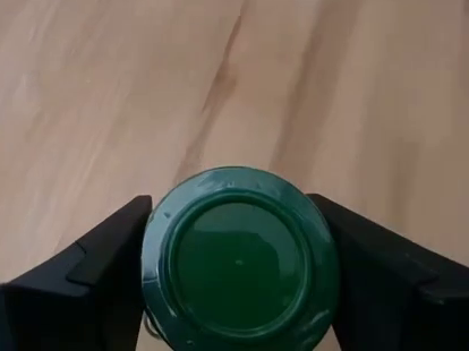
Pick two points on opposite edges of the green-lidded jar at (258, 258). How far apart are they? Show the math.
Real size ≈ 4.2 cm
Opposite edges: (142, 258), (337, 258)
Apparent size = 337 - 142 = 195 px
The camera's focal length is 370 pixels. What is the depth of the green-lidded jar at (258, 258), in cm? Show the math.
Depth = focal length * real size / apparent size = 370 * 4.2 / 195 = 8.0 cm
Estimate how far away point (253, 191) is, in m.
0.081
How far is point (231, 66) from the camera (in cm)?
23.0
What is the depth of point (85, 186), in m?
0.205
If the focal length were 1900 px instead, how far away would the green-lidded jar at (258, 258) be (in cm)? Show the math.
Depth = focal length * real size / apparent size = 1900 * 4.2 / 195 = 40.9 cm
